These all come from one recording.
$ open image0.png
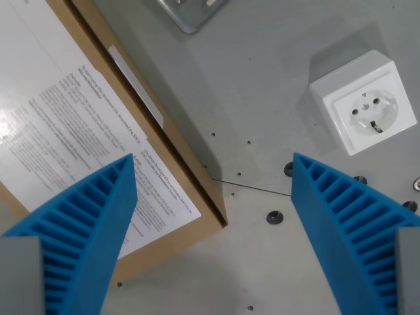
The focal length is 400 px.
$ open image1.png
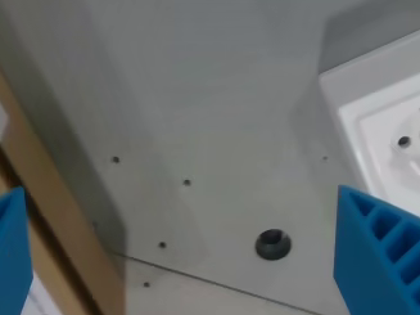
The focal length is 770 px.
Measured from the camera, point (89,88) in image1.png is 35 cm away.
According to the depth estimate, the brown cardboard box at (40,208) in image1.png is 31 cm from the camera.
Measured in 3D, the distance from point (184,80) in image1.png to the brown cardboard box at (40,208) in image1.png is 9 cm.
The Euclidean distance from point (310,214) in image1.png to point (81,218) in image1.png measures 11 cm.
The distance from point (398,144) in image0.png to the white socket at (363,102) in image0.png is 9 cm.
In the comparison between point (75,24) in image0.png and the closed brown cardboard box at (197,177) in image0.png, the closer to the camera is point (75,24) in image0.png.
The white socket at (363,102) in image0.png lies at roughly 34 cm from the camera.
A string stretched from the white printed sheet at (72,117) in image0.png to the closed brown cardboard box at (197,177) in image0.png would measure 11 cm.
